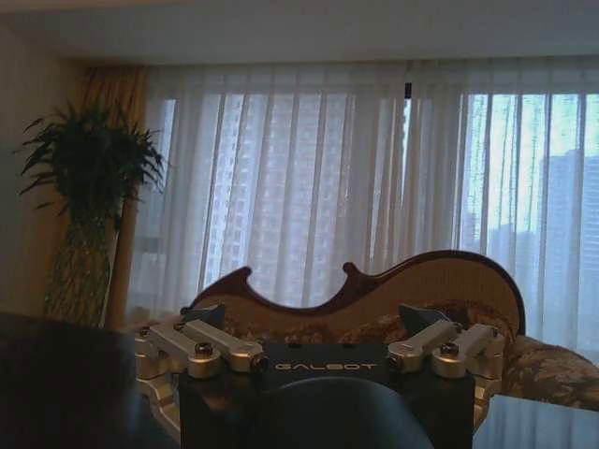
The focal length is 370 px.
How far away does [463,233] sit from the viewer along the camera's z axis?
2233 millimetres

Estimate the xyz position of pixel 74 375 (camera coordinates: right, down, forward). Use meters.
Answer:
(-0.317, 0.213, 0.519)

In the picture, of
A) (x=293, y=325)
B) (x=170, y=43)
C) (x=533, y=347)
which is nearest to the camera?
(x=533, y=347)

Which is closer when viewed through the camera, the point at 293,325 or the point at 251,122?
the point at 293,325

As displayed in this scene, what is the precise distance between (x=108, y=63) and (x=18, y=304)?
178.1cm

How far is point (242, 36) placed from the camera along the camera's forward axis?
2.086 m

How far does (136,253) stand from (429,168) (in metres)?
2.152

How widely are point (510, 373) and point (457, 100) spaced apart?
67.99 inches

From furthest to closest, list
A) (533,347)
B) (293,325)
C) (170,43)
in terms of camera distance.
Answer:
(170,43)
(293,325)
(533,347)

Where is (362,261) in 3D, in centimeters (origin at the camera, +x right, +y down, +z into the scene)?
(42.7, 22.2, 234.6)

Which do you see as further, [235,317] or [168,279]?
[168,279]

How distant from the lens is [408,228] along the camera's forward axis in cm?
230.6

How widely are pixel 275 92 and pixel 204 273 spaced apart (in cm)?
137.3

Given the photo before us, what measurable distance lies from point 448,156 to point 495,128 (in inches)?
12.51

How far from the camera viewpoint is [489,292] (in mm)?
1577

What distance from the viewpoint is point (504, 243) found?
2.163 metres

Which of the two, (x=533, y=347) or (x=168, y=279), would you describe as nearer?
(x=533, y=347)

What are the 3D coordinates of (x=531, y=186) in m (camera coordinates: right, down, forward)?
(1.394, -0.238, 2.154)

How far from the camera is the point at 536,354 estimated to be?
124.7 cm

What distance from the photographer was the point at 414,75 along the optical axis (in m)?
2.394

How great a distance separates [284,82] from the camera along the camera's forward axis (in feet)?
8.422

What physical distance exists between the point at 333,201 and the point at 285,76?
0.961 meters

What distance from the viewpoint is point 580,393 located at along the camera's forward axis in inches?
35.83
